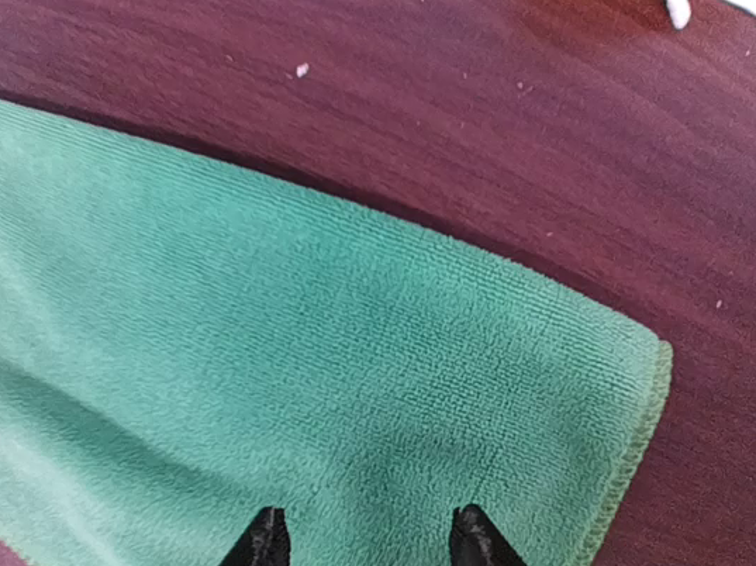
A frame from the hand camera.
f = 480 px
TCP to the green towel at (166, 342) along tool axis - 5 centimetres
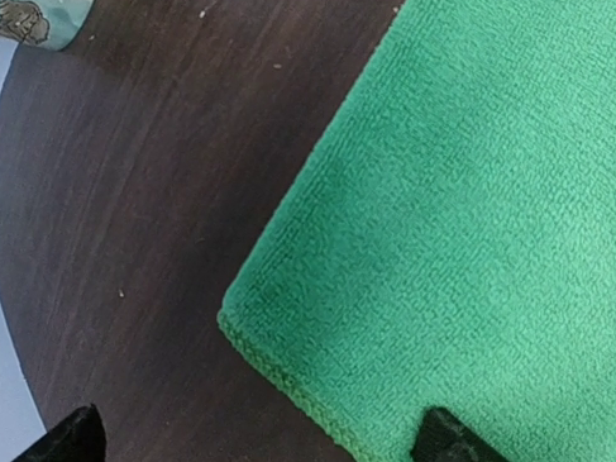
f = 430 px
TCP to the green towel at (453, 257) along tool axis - 2 centimetres
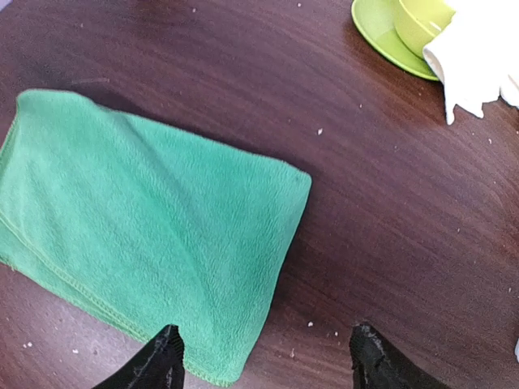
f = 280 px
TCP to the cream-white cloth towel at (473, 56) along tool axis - 17 centimetres
